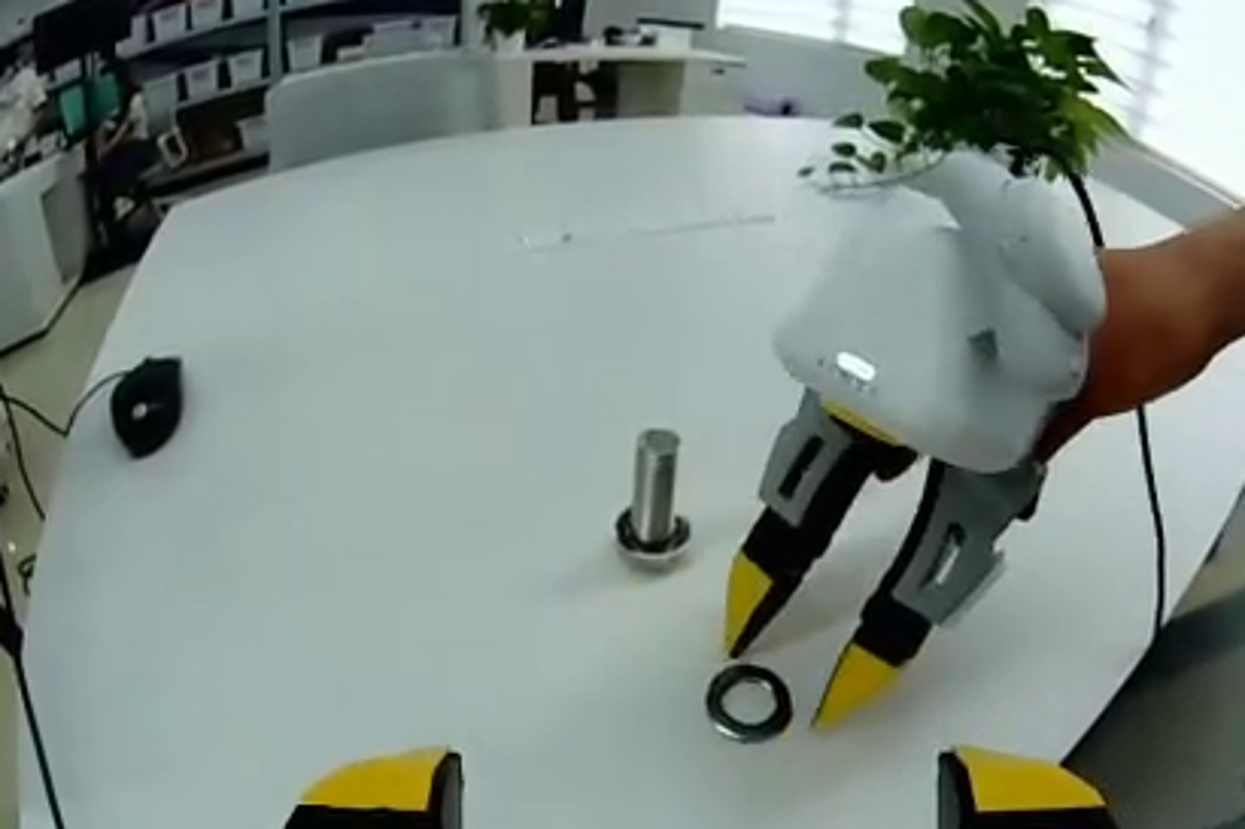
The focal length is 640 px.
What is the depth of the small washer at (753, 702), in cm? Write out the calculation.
Actual size: about 3.4 cm
Edges: (709, 702), (791, 702)
Apparent size = 791 - 709 = 82 px
Depth = focal length * actual size / apparent size = 640 * 3.4 / 82 = 26.5 cm
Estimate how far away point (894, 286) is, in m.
0.14
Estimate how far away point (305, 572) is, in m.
0.28
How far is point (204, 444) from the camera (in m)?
0.34
